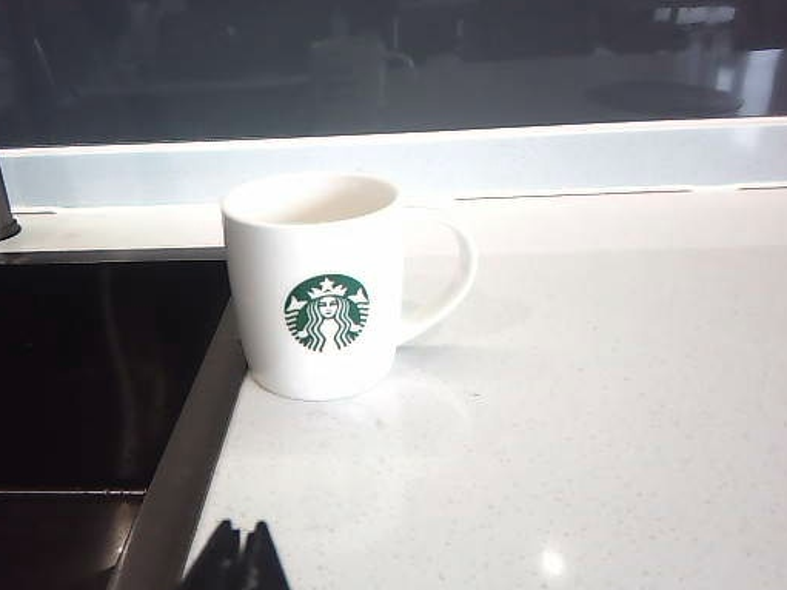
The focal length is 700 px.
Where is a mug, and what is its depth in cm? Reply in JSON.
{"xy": [311, 239], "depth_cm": 29.0}
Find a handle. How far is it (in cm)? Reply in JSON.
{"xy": [415, 324], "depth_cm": 37.4}
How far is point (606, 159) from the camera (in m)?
0.573
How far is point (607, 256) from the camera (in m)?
0.468
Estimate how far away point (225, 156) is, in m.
0.595
